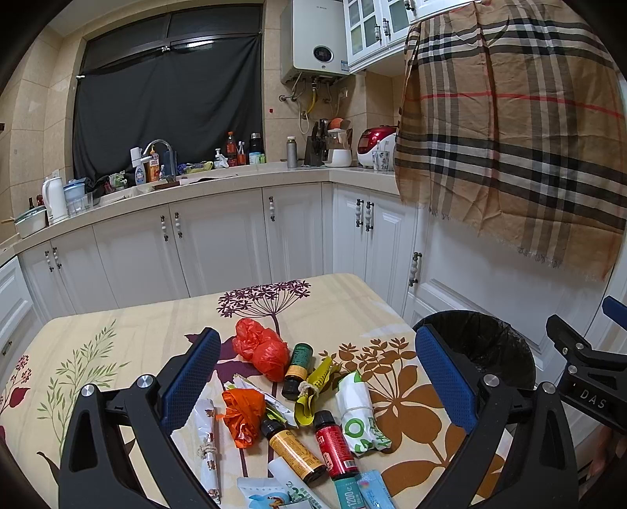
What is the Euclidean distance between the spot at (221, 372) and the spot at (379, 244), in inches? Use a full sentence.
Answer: The spot at (221, 372) and the spot at (379, 244) sit about 30.9in from each other.
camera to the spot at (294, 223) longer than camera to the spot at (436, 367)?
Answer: yes
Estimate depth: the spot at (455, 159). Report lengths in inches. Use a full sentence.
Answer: The spot at (455, 159) is at a depth of 18.3in.
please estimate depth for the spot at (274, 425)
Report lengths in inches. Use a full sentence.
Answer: The camera's distance to the spot at (274, 425) comes out to 7.2in.
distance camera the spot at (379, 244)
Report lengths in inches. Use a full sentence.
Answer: The camera is separated from the spot at (379, 244) by 36.4in.
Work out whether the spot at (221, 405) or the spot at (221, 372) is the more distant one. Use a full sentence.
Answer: Of the spot at (221, 405) and the spot at (221, 372), the one with the larger depth is the spot at (221, 372).
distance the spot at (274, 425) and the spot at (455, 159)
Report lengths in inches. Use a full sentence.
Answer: distance from the spot at (274, 425) to the spot at (455, 159) is roughly 24.0in
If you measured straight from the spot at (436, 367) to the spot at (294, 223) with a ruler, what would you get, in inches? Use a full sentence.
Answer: From the spot at (436, 367) to the spot at (294, 223) it is 45.1in.
